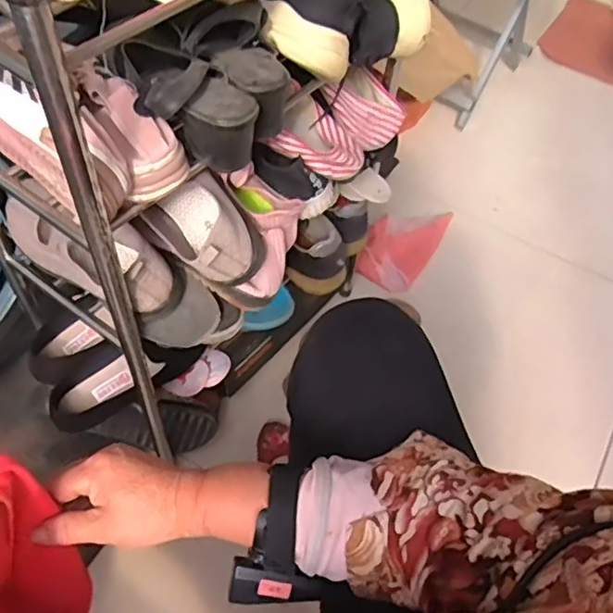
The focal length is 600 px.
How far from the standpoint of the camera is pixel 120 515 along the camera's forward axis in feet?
1.423

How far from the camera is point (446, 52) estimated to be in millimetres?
1531

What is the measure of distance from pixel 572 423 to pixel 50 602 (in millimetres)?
998

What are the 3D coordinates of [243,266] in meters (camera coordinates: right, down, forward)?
(-0.065, -0.042, 0.623)

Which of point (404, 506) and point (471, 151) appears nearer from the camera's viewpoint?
point (404, 506)

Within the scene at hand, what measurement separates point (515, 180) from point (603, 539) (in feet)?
5.097

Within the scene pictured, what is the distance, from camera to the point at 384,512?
0.419 metres

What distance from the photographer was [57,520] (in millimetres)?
444

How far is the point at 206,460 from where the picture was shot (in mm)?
985

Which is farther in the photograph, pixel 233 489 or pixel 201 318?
pixel 201 318

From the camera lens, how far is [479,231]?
1.313 m

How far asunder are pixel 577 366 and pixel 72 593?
3.362 ft

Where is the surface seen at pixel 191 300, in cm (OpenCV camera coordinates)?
(-13.2, -0.7, 69.1)

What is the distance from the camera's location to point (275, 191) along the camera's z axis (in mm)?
744

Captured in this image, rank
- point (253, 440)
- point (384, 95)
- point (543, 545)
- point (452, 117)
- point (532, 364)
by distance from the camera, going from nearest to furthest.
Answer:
point (543, 545) → point (384, 95) → point (253, 440) → point (532, 364) → point (452, 117)

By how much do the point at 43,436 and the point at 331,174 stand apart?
644 mm

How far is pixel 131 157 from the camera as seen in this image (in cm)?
55.4

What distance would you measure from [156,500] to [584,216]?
1.685 metres

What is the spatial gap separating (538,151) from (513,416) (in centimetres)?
94.2

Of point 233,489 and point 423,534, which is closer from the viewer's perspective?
point 423,534

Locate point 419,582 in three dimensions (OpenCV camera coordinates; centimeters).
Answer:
(7.5, 18.3, 40.0)

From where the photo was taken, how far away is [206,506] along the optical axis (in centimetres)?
43.3

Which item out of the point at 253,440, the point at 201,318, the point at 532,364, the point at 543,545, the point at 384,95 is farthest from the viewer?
the point at 532,364
